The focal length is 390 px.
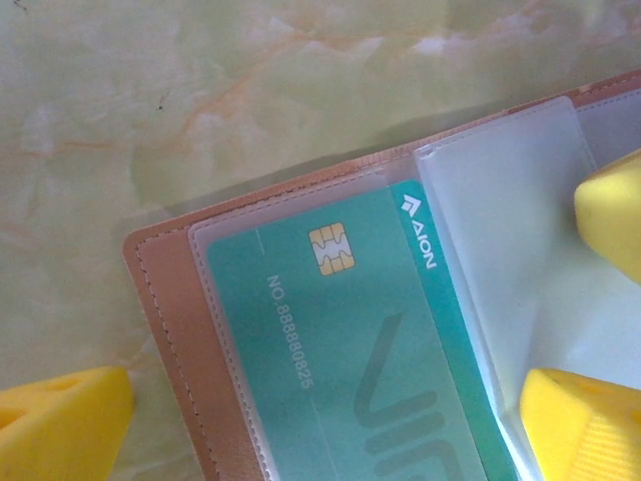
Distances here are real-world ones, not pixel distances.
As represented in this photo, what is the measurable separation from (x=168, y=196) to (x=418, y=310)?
0.229ft

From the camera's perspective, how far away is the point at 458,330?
100mm

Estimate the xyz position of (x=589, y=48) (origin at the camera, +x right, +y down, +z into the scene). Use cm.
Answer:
(7.8, -5.6, 11.3)

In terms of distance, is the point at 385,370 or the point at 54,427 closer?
the point at 54,427

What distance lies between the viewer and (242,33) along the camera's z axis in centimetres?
10.4

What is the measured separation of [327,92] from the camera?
105mm

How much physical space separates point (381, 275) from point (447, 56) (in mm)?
64

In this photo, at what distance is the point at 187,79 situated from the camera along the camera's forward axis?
0.333ft

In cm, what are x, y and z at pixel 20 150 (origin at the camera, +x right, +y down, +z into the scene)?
(-7.4, -2.2, 9.6)

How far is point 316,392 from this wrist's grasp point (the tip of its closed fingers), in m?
0.009

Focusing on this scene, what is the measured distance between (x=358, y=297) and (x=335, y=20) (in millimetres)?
75

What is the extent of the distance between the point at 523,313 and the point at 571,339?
0.015 metres

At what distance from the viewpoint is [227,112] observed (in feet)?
0.334

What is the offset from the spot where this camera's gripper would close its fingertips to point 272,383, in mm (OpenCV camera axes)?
(-13, 6, 2)

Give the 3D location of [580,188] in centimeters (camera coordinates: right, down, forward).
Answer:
(6.2, -1.2, 9.3)

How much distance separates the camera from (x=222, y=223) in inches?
3.93

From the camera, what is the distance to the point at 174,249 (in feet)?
0.322

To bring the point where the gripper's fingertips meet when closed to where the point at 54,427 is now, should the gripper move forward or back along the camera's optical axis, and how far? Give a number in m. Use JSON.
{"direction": "back", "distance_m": 0.026}

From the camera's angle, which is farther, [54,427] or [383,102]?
[383,102]

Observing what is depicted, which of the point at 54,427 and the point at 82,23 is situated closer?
the point at 54,427

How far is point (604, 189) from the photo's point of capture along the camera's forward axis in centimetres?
8.4

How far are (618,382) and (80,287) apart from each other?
140mm

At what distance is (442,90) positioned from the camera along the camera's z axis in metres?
0.108

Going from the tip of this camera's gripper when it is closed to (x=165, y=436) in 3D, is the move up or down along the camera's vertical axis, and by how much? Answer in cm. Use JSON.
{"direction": "down", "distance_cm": 1.8}

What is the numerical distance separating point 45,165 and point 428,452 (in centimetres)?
12.0
